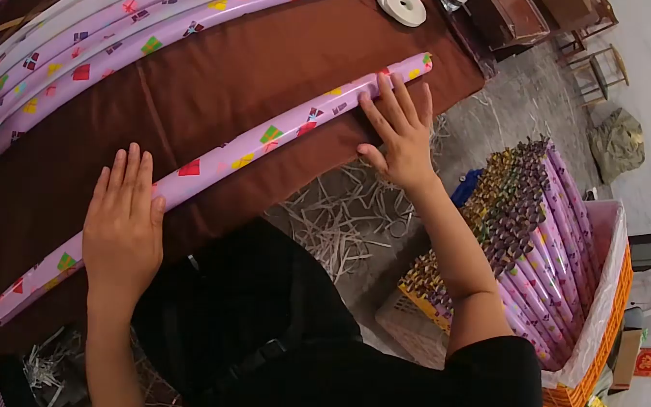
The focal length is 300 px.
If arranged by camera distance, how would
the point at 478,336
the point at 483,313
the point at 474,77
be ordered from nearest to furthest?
the point at 478,336 → the point at 483,313 → the point at 474,77

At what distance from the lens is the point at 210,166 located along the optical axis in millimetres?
274

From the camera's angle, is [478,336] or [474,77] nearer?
[478,336]

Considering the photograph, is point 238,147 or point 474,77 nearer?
point 238,147

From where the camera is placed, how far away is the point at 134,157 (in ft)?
0.82

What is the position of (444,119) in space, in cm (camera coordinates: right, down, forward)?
(61.7, -42.6, 140.4)

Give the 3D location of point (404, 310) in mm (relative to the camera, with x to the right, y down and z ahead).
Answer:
(322, 449, 1155)

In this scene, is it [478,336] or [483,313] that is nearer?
[478,336]

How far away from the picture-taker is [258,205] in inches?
12.55

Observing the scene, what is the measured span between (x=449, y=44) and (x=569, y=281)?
0.71 m

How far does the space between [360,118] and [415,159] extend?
9.0 cm

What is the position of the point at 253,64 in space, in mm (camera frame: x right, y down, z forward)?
(-88, -165, 321)

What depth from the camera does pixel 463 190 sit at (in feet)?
4.52

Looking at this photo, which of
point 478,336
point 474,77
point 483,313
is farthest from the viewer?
point 474,77

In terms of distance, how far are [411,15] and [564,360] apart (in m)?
1.00

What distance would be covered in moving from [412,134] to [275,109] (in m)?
0.17

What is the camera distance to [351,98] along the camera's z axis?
0.33m

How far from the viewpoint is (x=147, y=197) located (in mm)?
239

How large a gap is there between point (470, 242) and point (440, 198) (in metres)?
0.08

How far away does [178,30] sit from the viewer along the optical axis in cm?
26.6

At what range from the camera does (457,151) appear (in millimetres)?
1446

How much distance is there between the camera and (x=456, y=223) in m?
0.38

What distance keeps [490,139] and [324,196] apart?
3.598ft
